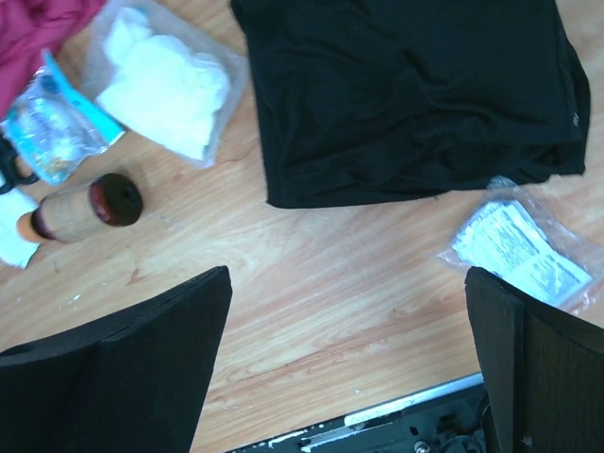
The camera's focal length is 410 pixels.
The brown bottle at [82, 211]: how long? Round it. roughly 10cm
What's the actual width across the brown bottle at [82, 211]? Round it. roughly 4cm
